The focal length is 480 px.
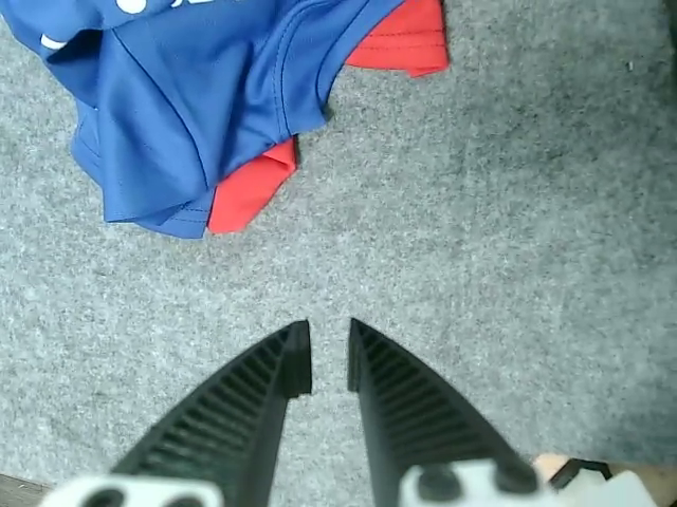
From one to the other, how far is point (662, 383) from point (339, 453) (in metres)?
0.173

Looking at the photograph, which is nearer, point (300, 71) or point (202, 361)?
point (300, 71)

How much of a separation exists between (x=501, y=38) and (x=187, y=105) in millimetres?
150

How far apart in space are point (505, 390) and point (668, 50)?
17.7 cm

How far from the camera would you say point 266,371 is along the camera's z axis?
10.9 cm

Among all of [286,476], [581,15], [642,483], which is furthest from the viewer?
[286,476]

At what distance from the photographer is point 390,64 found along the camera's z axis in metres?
0.231

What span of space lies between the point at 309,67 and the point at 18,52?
0.189 m

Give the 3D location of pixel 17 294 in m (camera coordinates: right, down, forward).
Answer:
(-0.212, 0.026, 0.318)

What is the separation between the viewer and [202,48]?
0.688 ft

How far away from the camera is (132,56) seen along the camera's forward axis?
0.197 m

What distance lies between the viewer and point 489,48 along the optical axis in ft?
0.749

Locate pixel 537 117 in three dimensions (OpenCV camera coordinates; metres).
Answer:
(0.096, -0.065, 0.229)

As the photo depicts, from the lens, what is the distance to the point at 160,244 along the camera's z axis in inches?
11.31

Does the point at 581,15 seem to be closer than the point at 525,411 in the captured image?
Yes

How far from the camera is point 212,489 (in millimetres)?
75

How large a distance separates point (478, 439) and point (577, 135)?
0.619ft

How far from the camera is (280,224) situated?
0.267 meters

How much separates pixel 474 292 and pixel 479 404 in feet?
0.200

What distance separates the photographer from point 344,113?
9.82 inches

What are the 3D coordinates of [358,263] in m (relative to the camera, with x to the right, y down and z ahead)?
(0.012, 0.005, 0.260)

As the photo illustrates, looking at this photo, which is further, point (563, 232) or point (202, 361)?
point (202, 361)

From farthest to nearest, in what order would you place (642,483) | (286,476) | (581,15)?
(286,476)
(642,483)
(581,15)
